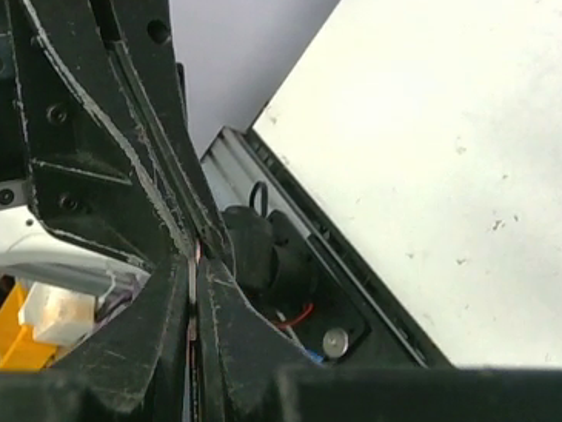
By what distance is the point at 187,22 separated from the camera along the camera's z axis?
0.736m

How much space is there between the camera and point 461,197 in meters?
0.556

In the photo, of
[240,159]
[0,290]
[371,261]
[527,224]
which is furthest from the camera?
[0,290]

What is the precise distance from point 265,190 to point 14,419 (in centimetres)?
70.4

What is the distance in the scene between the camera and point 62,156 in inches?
7.50

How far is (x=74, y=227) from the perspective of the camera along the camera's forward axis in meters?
0.189

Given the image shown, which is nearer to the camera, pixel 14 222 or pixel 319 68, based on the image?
pixel 14 222

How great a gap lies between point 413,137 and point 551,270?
0.190 metres

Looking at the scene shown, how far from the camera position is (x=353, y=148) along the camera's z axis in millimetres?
666

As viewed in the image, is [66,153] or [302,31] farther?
[302,31]

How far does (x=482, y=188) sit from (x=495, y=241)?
4.9 centimetres

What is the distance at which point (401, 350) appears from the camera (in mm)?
554

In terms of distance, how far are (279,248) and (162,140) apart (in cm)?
45.8

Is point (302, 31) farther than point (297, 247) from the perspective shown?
Yes

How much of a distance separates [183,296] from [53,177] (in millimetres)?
97

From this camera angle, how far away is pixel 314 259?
641 millimetres

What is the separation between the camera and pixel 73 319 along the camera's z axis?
910mm

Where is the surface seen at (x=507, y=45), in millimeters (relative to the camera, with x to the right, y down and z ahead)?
(202, -149, 568)

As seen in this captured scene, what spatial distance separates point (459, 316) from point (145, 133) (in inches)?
16.46

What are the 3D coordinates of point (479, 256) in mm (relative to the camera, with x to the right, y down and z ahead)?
(162, 37, 526)

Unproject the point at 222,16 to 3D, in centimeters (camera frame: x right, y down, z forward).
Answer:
(-7.4, -24.5, 75.2)

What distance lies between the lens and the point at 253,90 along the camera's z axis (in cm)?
83.4

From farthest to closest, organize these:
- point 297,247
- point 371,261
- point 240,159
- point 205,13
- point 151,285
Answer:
point 240,159 > point 205,13 > point 297,247 > point 371,261 > point 151,285
